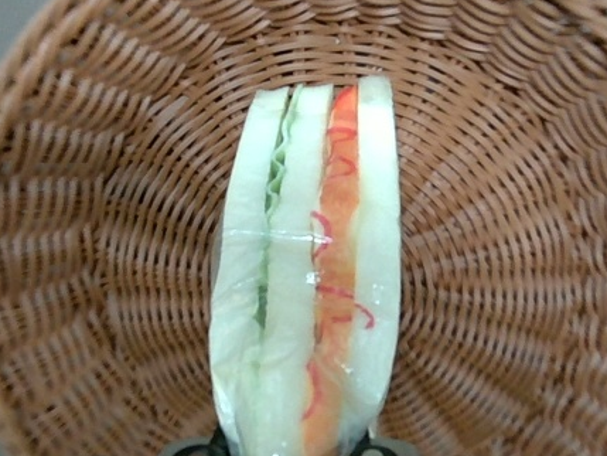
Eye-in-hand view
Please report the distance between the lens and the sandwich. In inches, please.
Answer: Depth: 5.7 inches.
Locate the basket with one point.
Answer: (551, 218)
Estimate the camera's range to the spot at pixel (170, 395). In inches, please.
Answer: The camera is 10.3 inches from the spot at pixel (170, 395).
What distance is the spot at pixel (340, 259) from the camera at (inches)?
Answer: Maybe 6.0 inches.
